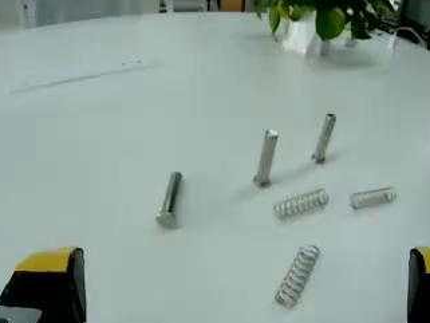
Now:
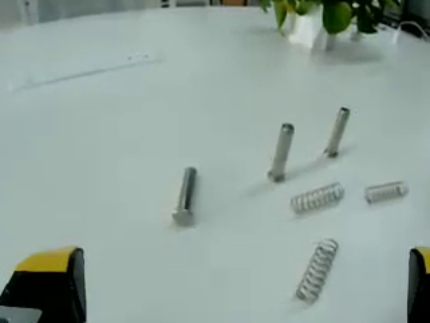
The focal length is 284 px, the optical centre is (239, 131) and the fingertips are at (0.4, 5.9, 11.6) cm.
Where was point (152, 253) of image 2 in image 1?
[137, 255]
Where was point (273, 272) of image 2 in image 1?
[254, 276]
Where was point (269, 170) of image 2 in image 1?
[255, 176]
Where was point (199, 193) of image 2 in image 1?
[184, 197]
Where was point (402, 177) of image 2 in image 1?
[390, 183]
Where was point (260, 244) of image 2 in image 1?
[242, 248]
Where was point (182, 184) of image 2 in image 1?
[168, 188]
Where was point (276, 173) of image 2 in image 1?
[261, 178]
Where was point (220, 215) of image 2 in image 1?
[205, 219]
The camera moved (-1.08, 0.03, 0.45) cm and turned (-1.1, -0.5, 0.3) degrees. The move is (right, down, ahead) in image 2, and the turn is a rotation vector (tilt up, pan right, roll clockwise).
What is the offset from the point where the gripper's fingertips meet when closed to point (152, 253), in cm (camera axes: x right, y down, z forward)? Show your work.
Same point in image 1: (137, 255)
Lens distortion: too large to triangulate
Depth ≈ 18.5 cm
Right of the camera ≈ -6.3 cm
Down from the camera ≈ 8.9 cm
Offset = (right, down, depth) - fingertips = (-6.3, 8.9, 18.5) - (0.4, 5.9, 11.6) = (-6.7, 3.0, 6.9) cm
Would closing now pinch that exact spot? no
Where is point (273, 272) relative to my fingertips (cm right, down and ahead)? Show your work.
Same point in image 1: (254, 276)
Lens distortion: too large to triangulate
Depth ≈ 18.4 cm
Right of the camera ≈ 2.5 cm
Down from the camera ≈ 10.1 cm
Offset = (right, down, depth) - fingertips = (2.5, 10.1, 18.4) - (0.4, 5.9, 11.6) = (2.1, 4.2, 6.8) cm
Would closing now pinch that exact spot? no
